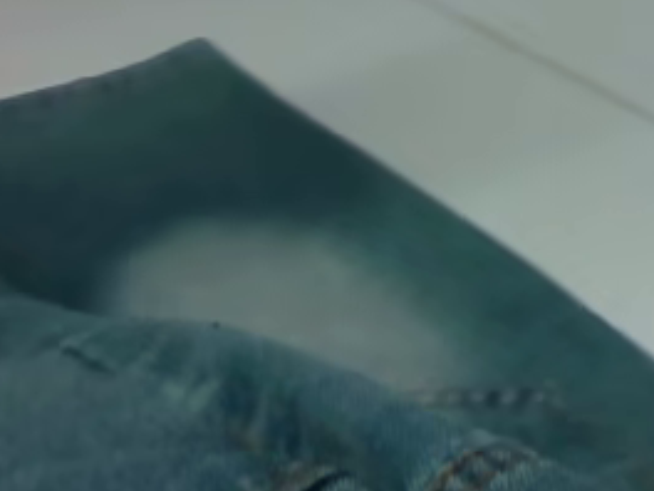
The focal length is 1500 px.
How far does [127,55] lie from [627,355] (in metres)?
0.300

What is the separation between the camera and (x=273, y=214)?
1.818ft

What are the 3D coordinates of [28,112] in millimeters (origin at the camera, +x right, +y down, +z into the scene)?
(-121, -55, 631)

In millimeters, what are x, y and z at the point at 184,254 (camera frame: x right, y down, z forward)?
(-50, 3, 538)

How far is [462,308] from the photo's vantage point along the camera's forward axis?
0.497 meters

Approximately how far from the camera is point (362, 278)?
20.39 inches

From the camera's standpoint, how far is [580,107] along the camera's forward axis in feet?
2.007

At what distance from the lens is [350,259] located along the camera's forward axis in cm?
52.8

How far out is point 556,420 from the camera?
0.447 m

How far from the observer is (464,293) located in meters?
0.503

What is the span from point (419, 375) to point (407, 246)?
0.231 feet

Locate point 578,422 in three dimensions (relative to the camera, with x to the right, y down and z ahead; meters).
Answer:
(0.075, 0.053, 0.444)

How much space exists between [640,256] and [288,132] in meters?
0.159

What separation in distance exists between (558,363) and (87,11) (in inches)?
13.40

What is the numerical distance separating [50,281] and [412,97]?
17.8 centimetres

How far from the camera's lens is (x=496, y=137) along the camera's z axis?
59.5 centimetres

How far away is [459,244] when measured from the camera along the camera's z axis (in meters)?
0.528

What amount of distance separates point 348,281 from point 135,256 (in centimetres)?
7.8
